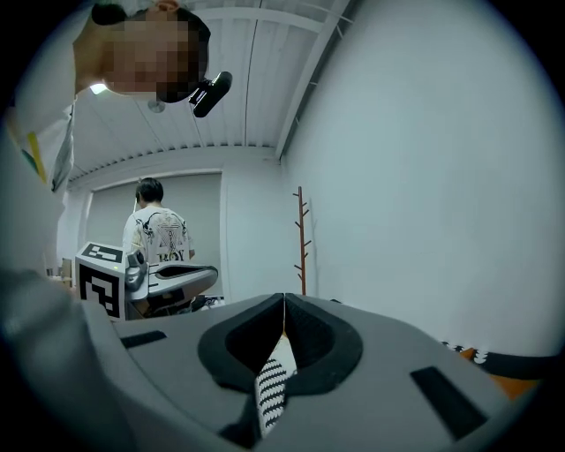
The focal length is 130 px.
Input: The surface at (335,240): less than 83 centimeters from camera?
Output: no
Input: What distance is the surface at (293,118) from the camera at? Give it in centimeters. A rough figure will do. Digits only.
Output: 149
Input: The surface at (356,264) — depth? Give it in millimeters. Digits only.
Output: 830
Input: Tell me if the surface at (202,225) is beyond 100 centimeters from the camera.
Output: yes
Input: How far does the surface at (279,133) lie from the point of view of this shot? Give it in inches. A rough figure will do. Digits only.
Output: 78
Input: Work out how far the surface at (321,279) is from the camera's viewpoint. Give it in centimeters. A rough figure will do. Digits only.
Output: 123
